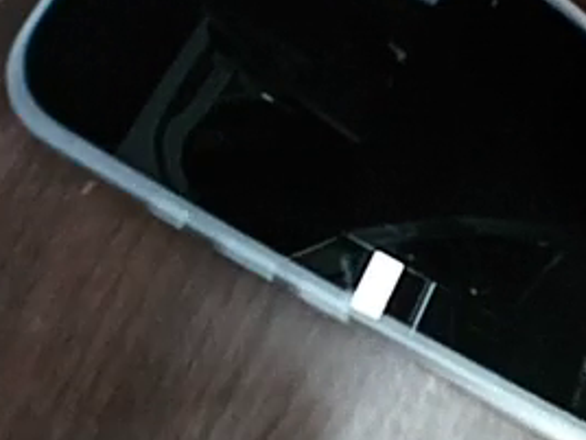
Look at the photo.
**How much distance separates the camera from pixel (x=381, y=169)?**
About 0.124 m.

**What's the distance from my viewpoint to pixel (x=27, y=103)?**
About 0.110 m.

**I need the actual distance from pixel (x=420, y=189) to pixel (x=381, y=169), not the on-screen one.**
About 0.008 m.

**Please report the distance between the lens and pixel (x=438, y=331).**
About 0.127 m.

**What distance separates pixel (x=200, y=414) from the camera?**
About 0.135 m.

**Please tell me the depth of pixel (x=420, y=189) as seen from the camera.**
About 0.126 m.

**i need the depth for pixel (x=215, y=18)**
About 0.116 m.

